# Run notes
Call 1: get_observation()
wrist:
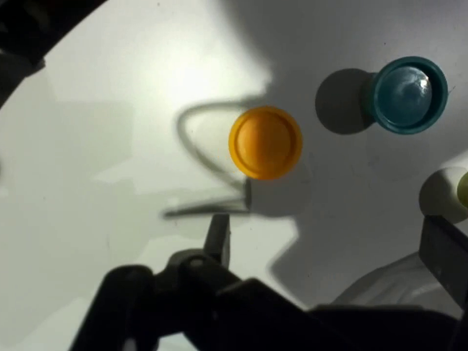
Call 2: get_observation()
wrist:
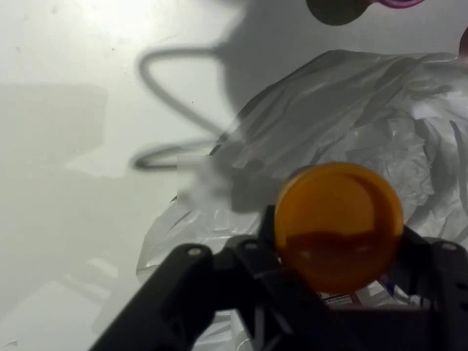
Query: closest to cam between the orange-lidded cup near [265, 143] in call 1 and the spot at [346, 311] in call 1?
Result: The spot at [346, 311] in call 1
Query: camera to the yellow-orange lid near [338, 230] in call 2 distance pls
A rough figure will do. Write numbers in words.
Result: Fourteen centimetres
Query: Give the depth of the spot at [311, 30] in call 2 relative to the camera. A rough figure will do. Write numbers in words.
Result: Twenty-eight centimetres
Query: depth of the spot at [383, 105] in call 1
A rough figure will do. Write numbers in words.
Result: Twenty-four centimetres
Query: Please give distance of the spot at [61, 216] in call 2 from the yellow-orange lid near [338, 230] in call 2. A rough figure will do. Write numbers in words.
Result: Twenty-seven centimetres
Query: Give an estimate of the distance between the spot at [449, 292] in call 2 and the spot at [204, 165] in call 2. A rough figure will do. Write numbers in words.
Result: Nineteen centimetres
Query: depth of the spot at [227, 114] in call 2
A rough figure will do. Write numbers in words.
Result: Thirty centimetres
